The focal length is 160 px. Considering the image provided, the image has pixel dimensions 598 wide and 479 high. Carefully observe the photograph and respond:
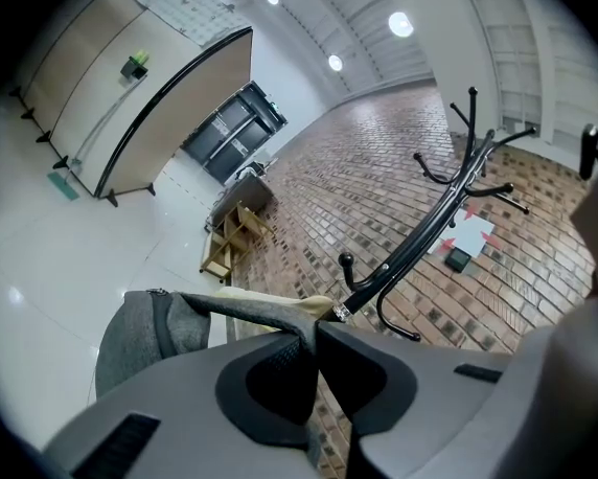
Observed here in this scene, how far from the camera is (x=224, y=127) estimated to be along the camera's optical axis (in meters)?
3.803

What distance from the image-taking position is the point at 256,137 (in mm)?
4189

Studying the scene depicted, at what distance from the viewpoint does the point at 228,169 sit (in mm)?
4244

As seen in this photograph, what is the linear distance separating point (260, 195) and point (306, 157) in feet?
3.340

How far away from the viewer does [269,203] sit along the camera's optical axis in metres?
2.058

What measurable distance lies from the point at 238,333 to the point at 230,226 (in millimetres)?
1026

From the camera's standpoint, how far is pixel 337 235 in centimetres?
95.6

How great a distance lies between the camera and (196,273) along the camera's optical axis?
1.276 m

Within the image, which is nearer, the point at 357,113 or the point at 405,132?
the point at 405,132

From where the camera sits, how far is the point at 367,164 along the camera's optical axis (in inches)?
47.40

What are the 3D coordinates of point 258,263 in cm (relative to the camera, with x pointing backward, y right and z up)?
(-133.9, -35.0, -20.2)

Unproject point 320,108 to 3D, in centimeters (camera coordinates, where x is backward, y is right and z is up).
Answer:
(-417.1, 61.5, 415.2)

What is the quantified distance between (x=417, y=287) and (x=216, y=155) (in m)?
5.163

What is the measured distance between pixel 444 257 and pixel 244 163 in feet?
16.358

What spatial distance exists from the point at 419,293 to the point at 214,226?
2034 mm

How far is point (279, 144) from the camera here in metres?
4.240

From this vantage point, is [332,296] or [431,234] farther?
[332,296]

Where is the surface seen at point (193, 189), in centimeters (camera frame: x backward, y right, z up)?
(-260.0, -194.4, 93.1)

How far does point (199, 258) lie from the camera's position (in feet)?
4.805

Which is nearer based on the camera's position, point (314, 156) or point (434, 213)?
point (434, 213)

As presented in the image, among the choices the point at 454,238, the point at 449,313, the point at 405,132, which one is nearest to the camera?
the point at 449,313

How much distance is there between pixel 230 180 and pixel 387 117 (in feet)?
13.683

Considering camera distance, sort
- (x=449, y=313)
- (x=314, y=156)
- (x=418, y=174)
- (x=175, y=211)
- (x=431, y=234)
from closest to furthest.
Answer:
(x=431, y=234) → (x=449, y=313) → (x=418, y=174) → (x=175, y=211) → (x=314, y=156)
